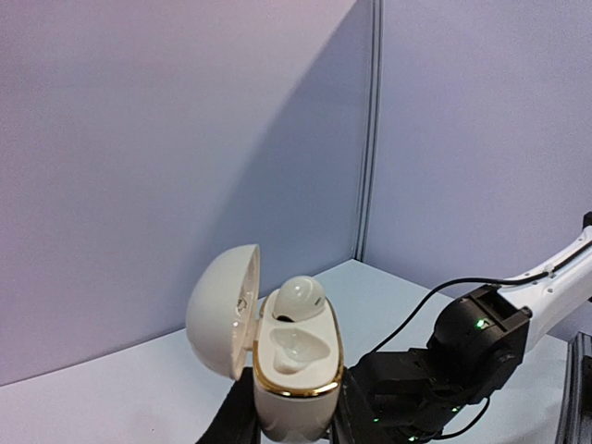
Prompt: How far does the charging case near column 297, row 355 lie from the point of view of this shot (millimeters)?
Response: roughly 70 millimeters

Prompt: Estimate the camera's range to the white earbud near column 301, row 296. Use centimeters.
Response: roughly 8.5 centimeters

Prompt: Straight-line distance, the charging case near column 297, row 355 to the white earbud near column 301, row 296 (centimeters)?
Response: roughly 1.8 centimeters

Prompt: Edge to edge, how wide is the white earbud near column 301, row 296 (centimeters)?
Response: roughly 1.3 centimeters

